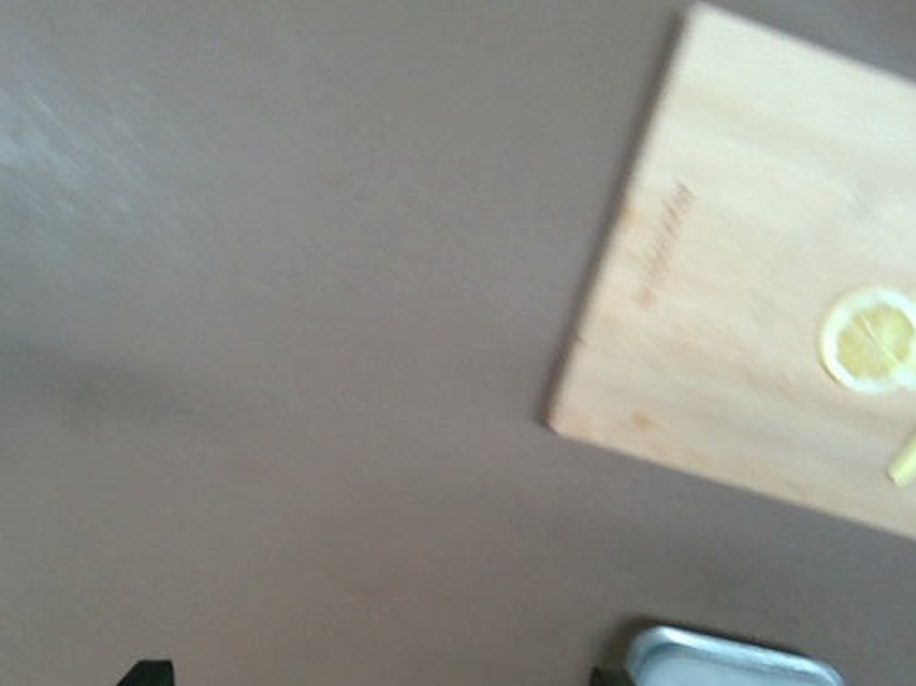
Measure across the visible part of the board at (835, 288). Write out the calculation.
Real size ≈ 24.5 cm
Opposite edges: (773, 495), (898, 79)
Size in pixels = √((898 − 773)² + (495 − 79)²) = 434 px
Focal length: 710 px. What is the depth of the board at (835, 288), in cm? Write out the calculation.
Distance = focal length × real size ÷ size in pixels = 710 × 24.5 ÷ 434 = 40.1 cm
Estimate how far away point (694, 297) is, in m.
0.408
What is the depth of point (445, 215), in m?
0.403
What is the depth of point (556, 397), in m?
0.424
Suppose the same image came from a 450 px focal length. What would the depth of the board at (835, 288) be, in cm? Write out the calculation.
Distance = focal length × real size ÷ size in pixels = 450 × 24.5 ÷ 434 = 25.4 cm
